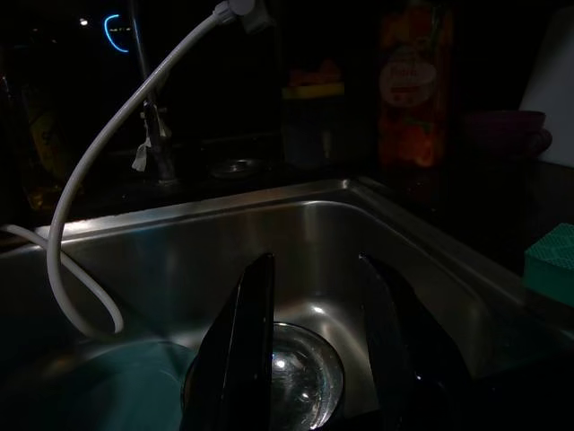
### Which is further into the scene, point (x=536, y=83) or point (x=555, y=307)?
point (x=536, y=83)

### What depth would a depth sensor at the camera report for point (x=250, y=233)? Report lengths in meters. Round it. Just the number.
0.52

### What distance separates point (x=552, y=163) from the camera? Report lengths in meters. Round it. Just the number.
0.49

